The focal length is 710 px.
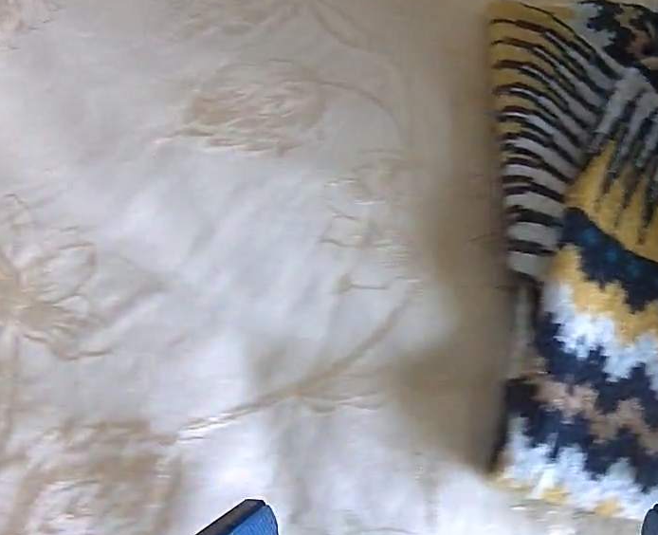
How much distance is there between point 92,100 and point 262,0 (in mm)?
83

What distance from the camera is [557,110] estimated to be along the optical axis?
0.250 meters

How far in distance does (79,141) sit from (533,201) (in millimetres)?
155

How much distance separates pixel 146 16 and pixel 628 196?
0.196 metres

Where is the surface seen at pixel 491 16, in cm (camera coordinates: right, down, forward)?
(6.5, -10.8, 28.1)

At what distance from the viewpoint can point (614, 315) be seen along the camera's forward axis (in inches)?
8.01

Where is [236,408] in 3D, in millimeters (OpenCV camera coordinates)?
(-26, 38, 193)

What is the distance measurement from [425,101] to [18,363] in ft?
0.545

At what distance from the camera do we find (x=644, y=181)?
0.236 meters

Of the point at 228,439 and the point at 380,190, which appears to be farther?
the point at 380,190

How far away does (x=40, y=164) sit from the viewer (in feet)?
0.741

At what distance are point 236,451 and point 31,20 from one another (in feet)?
0.630

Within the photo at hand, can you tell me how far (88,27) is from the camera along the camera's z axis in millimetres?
256

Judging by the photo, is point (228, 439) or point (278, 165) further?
point (278, 165)

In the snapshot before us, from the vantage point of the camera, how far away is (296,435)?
0.621 ft

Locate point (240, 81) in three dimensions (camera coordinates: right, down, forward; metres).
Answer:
(-0.034, -0.068, 0.251)

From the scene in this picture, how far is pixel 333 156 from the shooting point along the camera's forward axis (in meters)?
0.239

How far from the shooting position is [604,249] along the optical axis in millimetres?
212

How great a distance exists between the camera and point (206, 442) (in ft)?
0.607

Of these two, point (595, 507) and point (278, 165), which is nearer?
point (595, 507)
